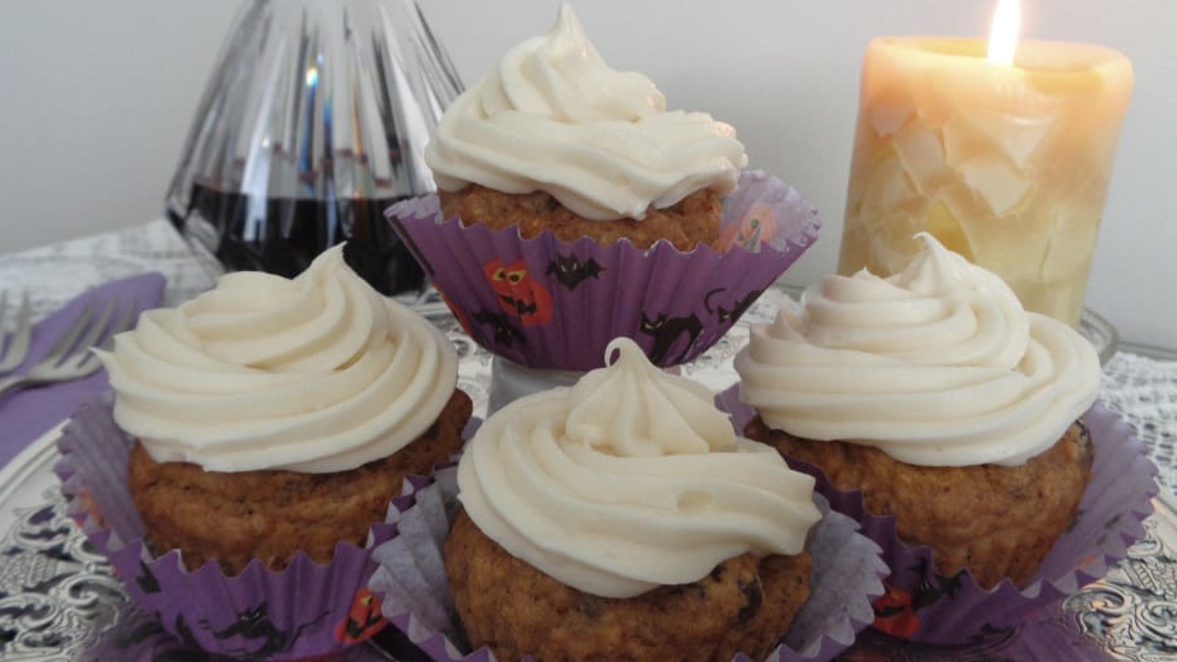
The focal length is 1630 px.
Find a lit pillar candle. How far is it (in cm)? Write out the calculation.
Location: (988, 155)
Endpoints: (851, 176), (1117, 138)
Apparent span = sqrt((1117 - 851)**2 + (176 - 138)**2) = 269 px
Real span ~ 6.4 cm
Depth = focal length * real span / apparent span = 1630 * 6.4 / 269 = 38.8 cm
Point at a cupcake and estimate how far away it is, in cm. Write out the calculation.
Location: (624, 567)
Endpoints: (377, 546), (877, 586)
Apparent span = sqrt((877 - 377)**2 + (586 - 546)**2) = 502 px
Real span ~ 9.1 cm
Depth = focal length * real span / apparent span = 1630 * 9.1 / 502 = 29.5 cm
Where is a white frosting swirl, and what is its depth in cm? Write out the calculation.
Location: (921, 367)
Endpoints: (739, 354), (1100, 377)
Apparent span = sqrt((1100 - 739)**2 + (377 - 354)**2) = 362 px
Real span ~ 7.3 cm
Depth = focal length * real span / apparent span = 1630 * 7.3 / 362 = 32.9 cm
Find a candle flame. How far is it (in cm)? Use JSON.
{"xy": [1005, 26], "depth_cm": 39.1}
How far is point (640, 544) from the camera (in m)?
0.287
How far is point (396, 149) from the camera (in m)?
0.471
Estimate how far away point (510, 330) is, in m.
0.389
